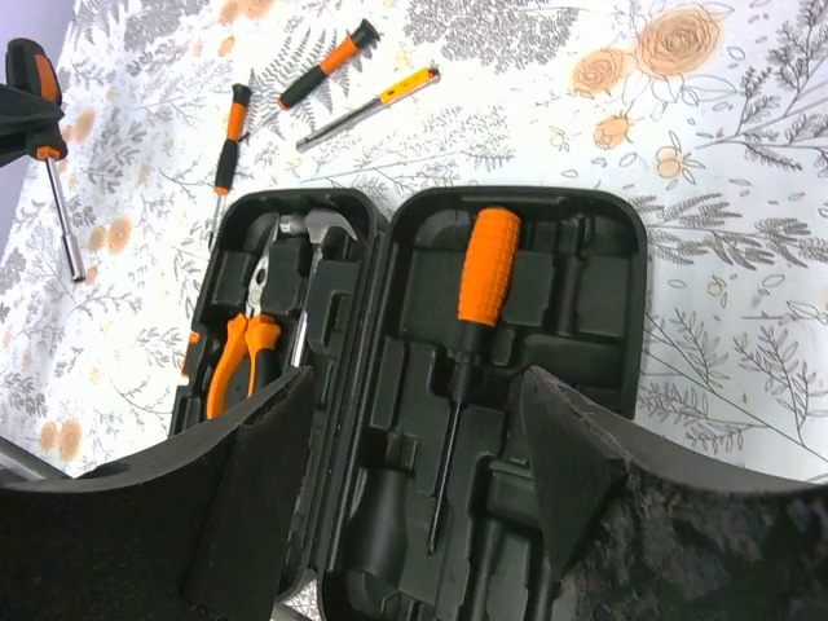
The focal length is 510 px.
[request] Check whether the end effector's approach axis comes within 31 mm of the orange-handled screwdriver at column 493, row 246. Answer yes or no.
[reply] No
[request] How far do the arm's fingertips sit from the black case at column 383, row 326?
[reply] 14.5 cm
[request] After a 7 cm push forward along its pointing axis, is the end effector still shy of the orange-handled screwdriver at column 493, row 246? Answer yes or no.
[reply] Yes
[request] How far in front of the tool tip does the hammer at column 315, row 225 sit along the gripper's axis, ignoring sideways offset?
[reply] 18.1 cm
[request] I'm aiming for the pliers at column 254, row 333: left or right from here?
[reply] Left
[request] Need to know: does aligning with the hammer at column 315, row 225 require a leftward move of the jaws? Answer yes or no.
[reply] Yes
